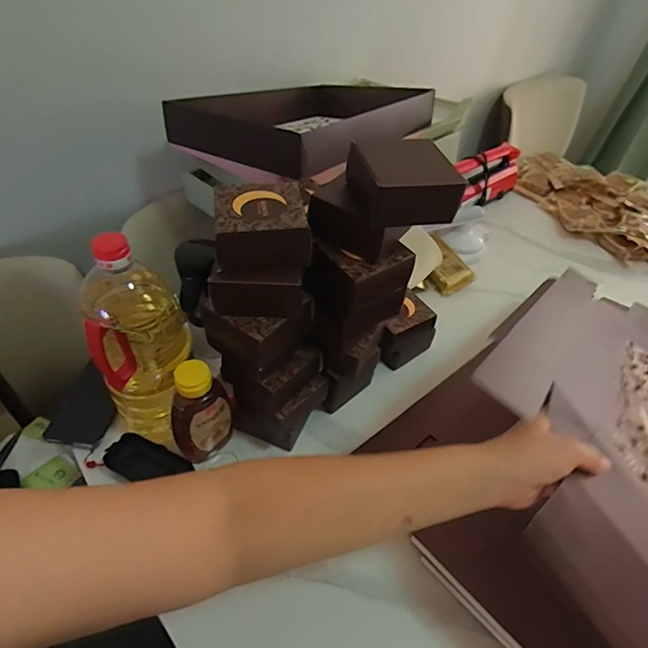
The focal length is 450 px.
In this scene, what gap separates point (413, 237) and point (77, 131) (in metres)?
0.52

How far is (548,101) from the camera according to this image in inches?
60.79

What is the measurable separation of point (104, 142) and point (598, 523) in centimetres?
76.9

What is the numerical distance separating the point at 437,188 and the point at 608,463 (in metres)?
0.29

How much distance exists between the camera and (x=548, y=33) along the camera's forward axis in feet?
4.49

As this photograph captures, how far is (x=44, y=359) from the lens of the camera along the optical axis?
0.80 metres

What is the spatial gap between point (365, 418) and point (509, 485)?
300 millimetres

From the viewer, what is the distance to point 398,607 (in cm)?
49.8

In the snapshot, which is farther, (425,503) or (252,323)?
(252,323)

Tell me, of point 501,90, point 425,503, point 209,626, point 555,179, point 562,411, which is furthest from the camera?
point 501,90

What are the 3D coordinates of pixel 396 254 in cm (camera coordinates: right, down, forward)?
(7.8, -7.5, 48.5)

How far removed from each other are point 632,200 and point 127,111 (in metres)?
1.06

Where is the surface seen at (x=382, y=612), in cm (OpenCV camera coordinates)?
(6.5, 31.8, 49.7)

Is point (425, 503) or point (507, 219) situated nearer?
point (425, 503)

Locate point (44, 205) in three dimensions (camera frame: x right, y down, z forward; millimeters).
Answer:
(-467, -198, 754)

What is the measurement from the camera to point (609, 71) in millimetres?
1744

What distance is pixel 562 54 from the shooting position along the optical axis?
1.47 metres

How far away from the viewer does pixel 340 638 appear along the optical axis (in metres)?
0.49

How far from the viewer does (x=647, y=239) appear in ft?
3.09

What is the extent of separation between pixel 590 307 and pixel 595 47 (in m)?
1.52

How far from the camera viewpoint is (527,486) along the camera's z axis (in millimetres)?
376

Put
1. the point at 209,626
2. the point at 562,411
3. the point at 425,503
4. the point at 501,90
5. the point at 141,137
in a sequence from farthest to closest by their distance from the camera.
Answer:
the point at 501,90, the point at 141,137, the point at 209,626, the point at 562,411, the point at 425,503

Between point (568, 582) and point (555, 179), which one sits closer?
point (568, 582)
